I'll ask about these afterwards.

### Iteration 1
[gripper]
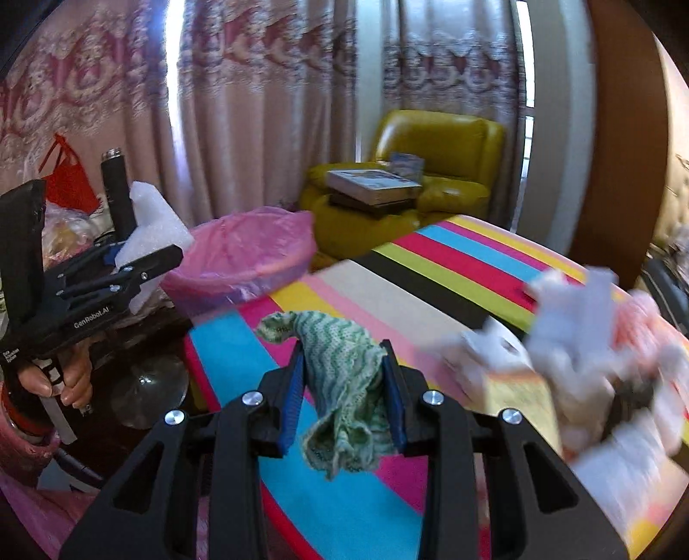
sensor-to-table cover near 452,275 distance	349 millimetres

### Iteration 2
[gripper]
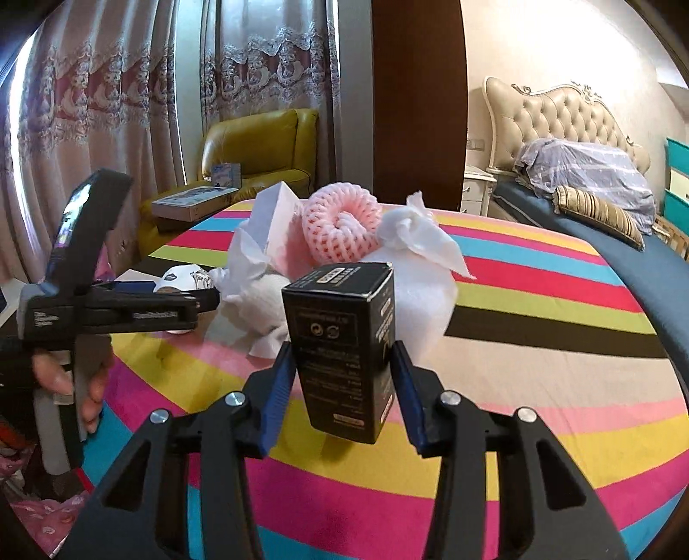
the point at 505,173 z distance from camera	1463 millimetres
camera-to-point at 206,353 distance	194 millimetres
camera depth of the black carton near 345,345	100 millimetres
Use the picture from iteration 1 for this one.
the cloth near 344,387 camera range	91 millimetres

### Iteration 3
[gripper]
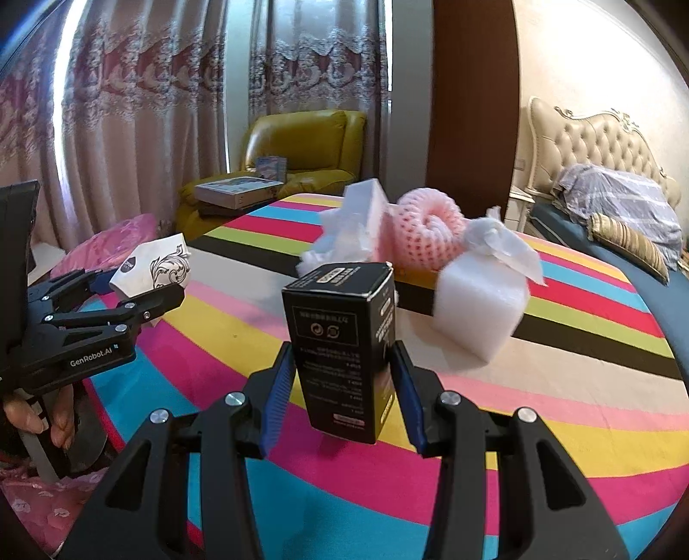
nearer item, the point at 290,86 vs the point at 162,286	the point at 162,286
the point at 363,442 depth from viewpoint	118 millimetres
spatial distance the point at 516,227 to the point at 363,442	1749 millimetres
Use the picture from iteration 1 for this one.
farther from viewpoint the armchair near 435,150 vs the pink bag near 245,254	the armchair

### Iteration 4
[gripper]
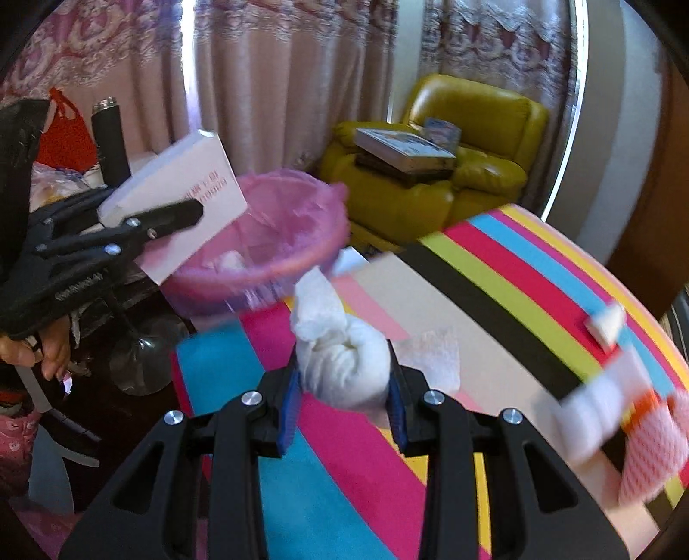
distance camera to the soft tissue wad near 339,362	94 millimetres
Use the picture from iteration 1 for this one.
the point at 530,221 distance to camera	1238 millimetres

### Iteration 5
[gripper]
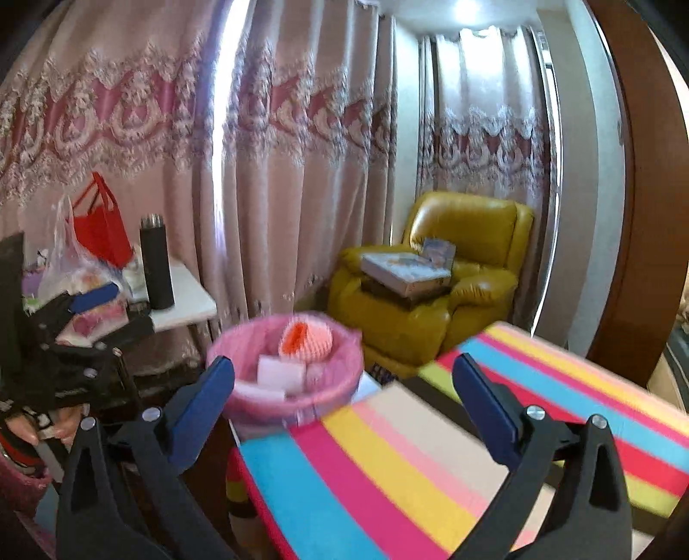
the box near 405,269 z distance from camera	1177 millimetres
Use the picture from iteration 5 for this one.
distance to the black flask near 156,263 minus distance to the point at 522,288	-978 millimetres
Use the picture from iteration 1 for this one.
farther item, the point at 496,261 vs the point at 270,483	the point at 496,261
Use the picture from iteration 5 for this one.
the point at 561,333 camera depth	1145 millimetres
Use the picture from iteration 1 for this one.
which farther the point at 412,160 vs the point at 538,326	the point at 412,160
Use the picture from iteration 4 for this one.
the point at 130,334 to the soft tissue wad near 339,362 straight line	1290 millimetres
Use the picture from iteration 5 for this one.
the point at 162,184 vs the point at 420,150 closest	the point at 162,184
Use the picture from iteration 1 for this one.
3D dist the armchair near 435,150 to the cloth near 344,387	1586 millimetres
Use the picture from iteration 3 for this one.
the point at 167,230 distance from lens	1290 millimetres
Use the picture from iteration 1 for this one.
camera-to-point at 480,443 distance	61 millimetres
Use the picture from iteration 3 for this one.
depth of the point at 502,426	66 millimetres
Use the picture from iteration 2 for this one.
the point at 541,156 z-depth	1089 millimetres
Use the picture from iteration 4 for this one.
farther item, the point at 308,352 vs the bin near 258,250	the bin near 258,250
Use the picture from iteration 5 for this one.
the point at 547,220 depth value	1239 millimetres
